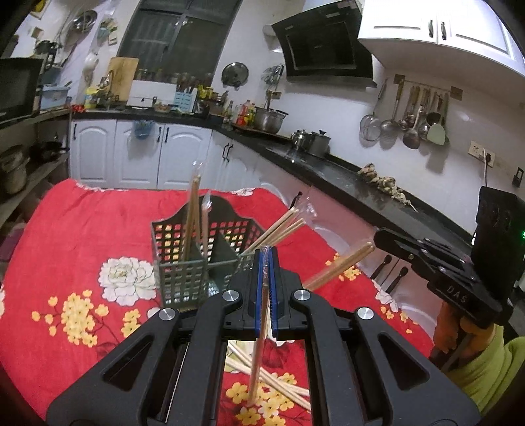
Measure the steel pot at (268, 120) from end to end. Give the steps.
Actual span ≈ 20.7 cm
Edges: (254, 118), (282, 123)
Span in pixels = √((282 - 254)² + (123 - 118)²) = 28 px
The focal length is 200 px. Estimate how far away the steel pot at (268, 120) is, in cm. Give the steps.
Distance from the camera = focal length · actual span / span in pixels = 200 · 20.7 / 28 = 147.9 cm
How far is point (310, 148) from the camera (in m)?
1.223
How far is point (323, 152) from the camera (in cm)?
123.6
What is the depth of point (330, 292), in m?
0.393
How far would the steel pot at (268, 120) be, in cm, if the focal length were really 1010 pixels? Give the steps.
Distance from the camera = focal length · actual span / span in pixels = 1010 · 20.7 / 28 = 746.7 cm
